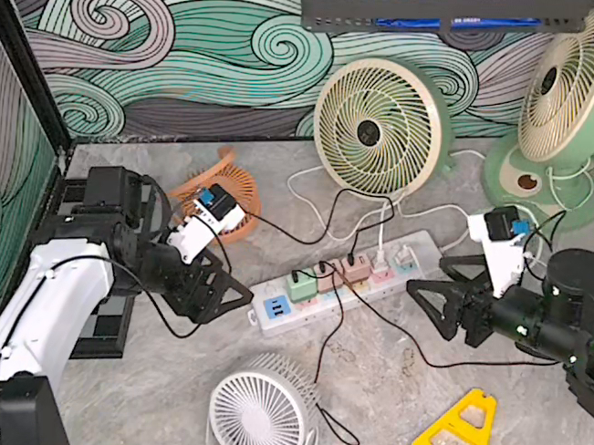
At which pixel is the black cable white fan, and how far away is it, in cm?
(263, 416), 79.7 cm
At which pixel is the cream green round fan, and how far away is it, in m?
(383, 128), 1.052 m
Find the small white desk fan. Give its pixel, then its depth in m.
(259, 413), 0.799 m
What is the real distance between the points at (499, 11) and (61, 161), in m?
0.836
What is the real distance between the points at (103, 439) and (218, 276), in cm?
31.4
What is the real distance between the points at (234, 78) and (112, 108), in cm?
24.2
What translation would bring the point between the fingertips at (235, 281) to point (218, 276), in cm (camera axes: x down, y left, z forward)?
-1.7, 0.5, -8.9
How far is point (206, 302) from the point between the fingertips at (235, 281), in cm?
9.8
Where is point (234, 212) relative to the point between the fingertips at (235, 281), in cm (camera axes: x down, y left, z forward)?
-9.2, -1.0, -7.6
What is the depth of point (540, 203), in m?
1.112
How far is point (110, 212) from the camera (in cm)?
69.9
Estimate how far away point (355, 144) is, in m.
1.083
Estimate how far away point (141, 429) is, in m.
0.887
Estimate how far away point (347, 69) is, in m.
1.074
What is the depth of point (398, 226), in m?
1.107
